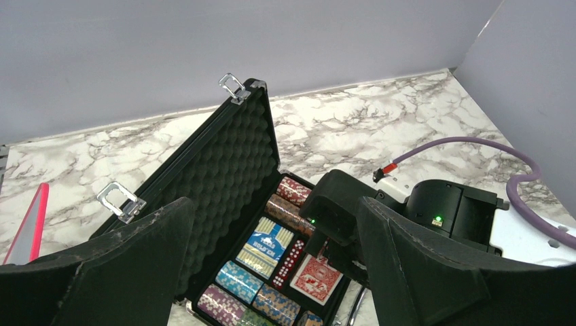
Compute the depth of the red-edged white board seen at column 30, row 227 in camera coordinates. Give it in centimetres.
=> 30.2 cm
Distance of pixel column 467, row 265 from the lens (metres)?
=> 0.063 m
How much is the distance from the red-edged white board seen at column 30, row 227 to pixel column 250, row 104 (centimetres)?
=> 29.2 cm
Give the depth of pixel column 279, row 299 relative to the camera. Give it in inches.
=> 17.7 in
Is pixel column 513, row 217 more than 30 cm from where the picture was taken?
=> no
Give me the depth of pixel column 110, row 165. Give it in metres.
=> 0.593 m
